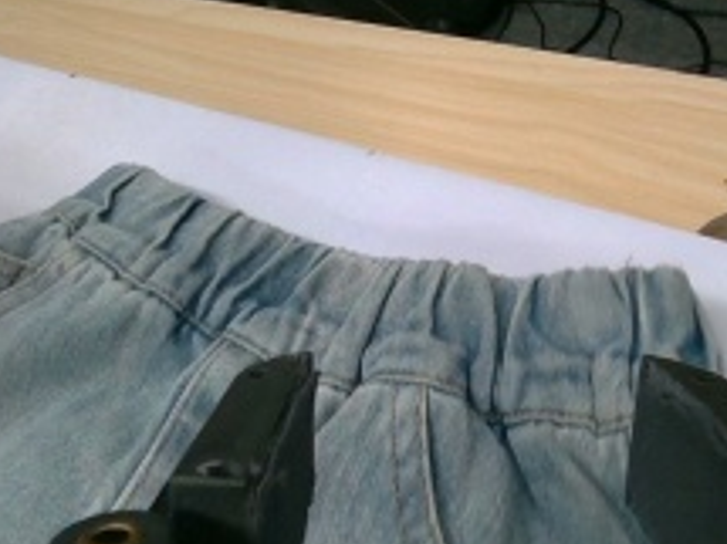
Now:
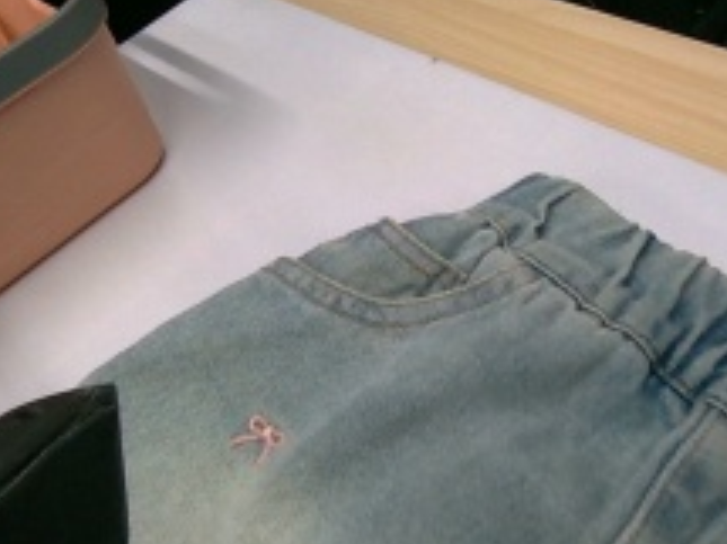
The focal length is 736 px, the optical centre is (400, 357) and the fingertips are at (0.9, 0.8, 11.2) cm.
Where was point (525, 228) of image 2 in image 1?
[90, 215]
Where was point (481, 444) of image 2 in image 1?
[43, 416]
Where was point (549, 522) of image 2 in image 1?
[85, 471]
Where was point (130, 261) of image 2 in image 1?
out of view
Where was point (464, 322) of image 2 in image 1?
[24, 311]
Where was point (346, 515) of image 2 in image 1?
out of view
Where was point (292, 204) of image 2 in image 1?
out of view
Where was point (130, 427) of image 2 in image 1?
out of view
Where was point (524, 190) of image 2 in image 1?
[98, 182]
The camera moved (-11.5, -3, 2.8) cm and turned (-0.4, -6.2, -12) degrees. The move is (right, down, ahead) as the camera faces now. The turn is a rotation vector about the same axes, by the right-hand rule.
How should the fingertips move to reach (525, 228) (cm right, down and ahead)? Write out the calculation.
Same point in image 1: (90, 215)
Lens distortion: small
Without the rotation = (90, 215) rotated by (0.4, 6.2, 12) degrees = (214, 164)
Shift in x = 214 - 525 = -311 px
Pixels from centre = 214 - 400 = -186 px
Depth = (focal length * move right - pixels from centre * move ahead) / shift = (736 * (-11.5) - (-186) * 2.8) / (-311) = (-8464 - (-520.8)) / (-311) = -7943.2 / (-311) = 25.5 cm
Right of the camera = (x - centre x) * depth / focal length = (525 - 400) * 25.5 / 736 = 4.3 cm
Down from the camera = (y - centre y) * depth / focal length = (228 - 357) * 25.5 / 736 = -4.5 cm
From the fingertips = (right, down, depth) - fingertips = (4.3, -4.5, 25.5) - (0.9, 0.8, 11.2) = (3.4, -5.3, 14.3) cm
Would the fingertips close on that exact spot? no
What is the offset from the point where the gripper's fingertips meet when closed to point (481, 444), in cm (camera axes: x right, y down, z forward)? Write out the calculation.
Same point in image 1: (43, 416)
Lens distortion: small
Without the rotation = (43, 416) rotated by (0.4, 6.2, 12) degrees = (133, 344)
Shift in x = 133 - 481 = -348 px
Pixels from centre = 133 - 400 = -267 px
Depth = (focal length * move right - pixels from centre * move ahead) / shift = (736 * (-11.5) - (-267) * 2.8) / (-348) = (-8464 - (-747.6)) / (-348) = -7716.4 / (-348) = 22.2 cm
Right of the camera = (x - centre x) * depth / focal length = (481 - 400) * 22.2 / 736 = 2.4 cm
Down from the camera = (y - centre y) * depth / focal length = (444 - 357) * 22.2 / 736 = 2.6 cm
From the fingertips = (right, down, depth) - fingertips = (2.4, 2.6, 22.2) - (0.9, 0.8, 11.2) = (1.5, 1.8, 11.0) cm
Would the fingertips close on that exact spot? no
